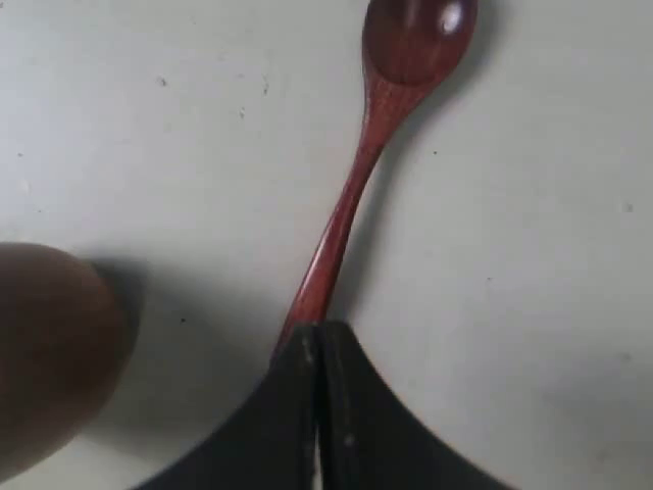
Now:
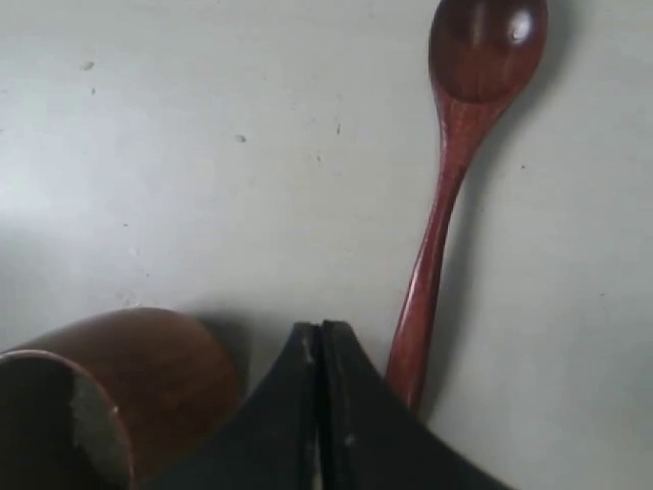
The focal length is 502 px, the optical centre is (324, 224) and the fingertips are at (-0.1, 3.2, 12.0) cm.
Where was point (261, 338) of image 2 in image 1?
[158, 290]
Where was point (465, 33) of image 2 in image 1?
[401, 14]
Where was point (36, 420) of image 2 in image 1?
out of view
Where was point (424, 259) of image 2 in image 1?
[333, 228]
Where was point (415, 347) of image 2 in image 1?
[313, 311]
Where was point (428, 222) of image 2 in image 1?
[341, 192]
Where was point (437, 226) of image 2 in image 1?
[349, 197]
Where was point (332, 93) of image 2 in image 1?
[264, 50]
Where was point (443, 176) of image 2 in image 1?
[361, 150]
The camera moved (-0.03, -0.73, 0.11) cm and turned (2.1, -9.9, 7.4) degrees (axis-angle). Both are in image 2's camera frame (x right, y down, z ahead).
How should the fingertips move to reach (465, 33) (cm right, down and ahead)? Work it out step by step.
Same point in image 1: (401, 14)
Lens distortion: small
Corrected for the turn = (401, 14) rotated by (-2.1, 9.9, -7.4) degrees = (463, 14)
Parallax in y = 14 − 33 = -19 px
Pixels from centre = 14 − 224 = -210 px
Depth = (focal length × move down − pixels from centre × move ahead) / parallax = (502 × (-0.73) − (-210) × 0.11) / (-19) = (-366.46 − (-23.1)) / (-19) = -343.36 / (-19) = 18.1 cm
Right of the camera = (x − centre x) × depth / focal length = (465 − 324) × 18.1 / 502 = 5.1 cm
Down from the camera = (y − centre y) × depth / focal length = (33 − 224) × 18.1 / 502 = -6.9 cm
From the fingertips = (right, down, depth) − fingertips = (5.1, -6.9, 18.1) − (-0.1, 3.2, 12.0) = (5.2, -10.1, 6.1) cm
Between the fingers? no
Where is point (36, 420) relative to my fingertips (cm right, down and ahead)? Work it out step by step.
Same point in image 1: out of view, so can't triangulate
Estimated depth ≈ 18.8 cm
Right of the camera = (x − centre x) × depth / focal length = (36 − 324) × 18.8 / 502 = -10.8 cm
Down from the camera = (y − centre y) × depth / focal length = (420 − 224) × 18.8 / 502 = 7.3 cm
From the fingertips = (right, down, depth) − fingertips = (-10.8, 7.3, 18.8) − (-0.1, 3.2, 12.0) = (-10.7, 4.1, 6.8) cm
Between the fingers? no
